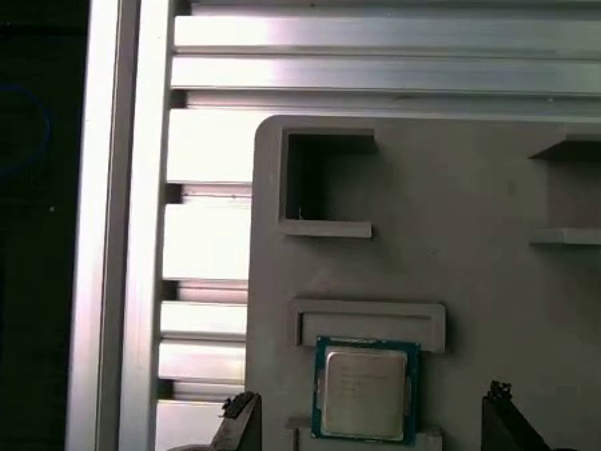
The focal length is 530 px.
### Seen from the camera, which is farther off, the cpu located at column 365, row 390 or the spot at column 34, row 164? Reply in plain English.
The farther one is the spot at column 34, row 164.

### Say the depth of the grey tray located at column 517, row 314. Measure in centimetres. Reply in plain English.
About 19.8 centimeters from the camera.

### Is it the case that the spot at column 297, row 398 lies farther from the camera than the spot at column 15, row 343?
nope

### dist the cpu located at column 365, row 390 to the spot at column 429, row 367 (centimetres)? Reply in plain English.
They're about 2.9 centimeters apart.

